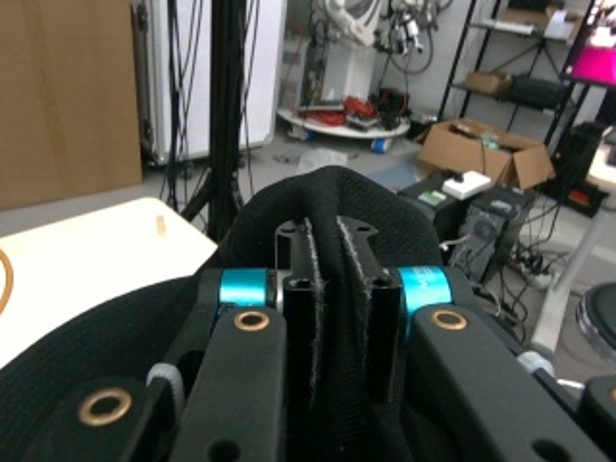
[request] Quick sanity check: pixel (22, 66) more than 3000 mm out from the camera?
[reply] no
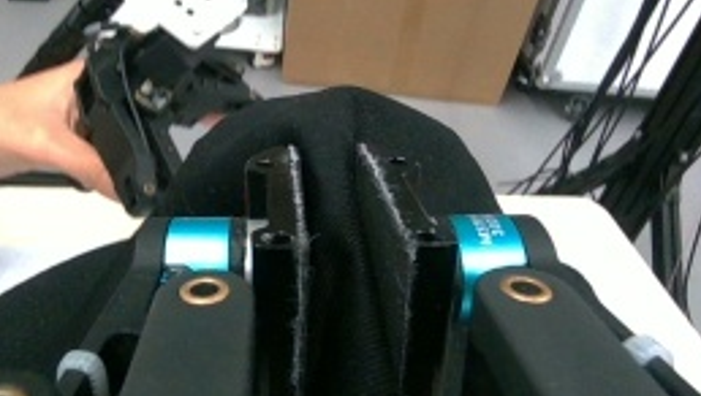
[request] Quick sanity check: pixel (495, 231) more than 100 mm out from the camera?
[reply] no
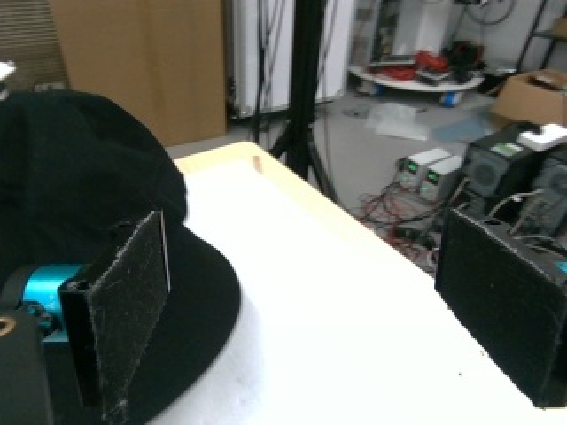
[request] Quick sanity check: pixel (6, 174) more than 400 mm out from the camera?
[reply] no
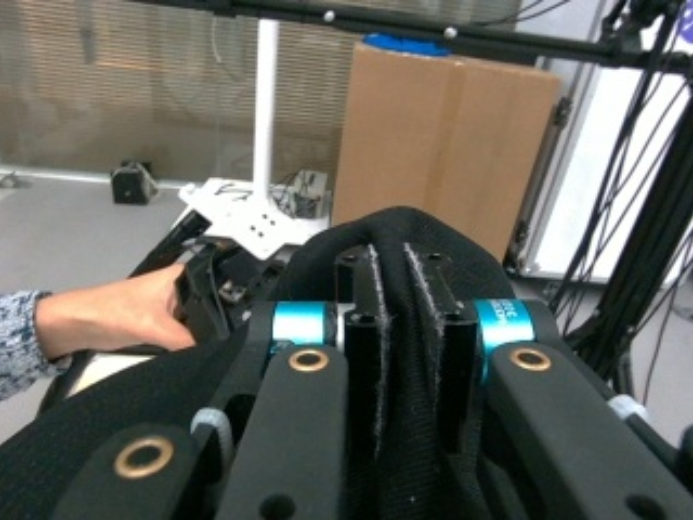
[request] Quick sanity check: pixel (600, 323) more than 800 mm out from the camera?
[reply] yes
